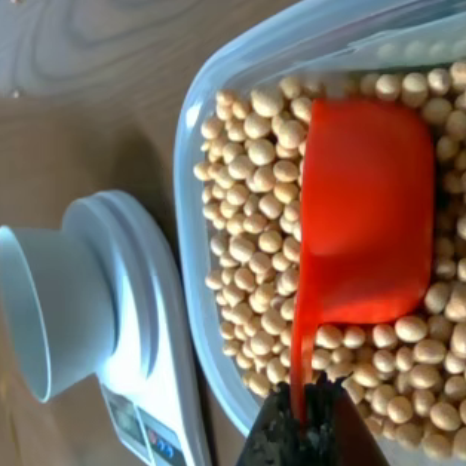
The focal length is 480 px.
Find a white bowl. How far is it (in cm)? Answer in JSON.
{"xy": [51, 279], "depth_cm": 28.1}
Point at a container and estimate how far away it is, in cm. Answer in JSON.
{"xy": [350, 30], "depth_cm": 10.3}
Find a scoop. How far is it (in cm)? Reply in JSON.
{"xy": [367, 208], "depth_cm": 10.4}
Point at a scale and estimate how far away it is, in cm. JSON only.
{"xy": [146, 370], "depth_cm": 31.5}
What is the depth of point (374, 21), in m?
0.10
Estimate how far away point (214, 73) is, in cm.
12.9
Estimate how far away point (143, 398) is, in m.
0.35
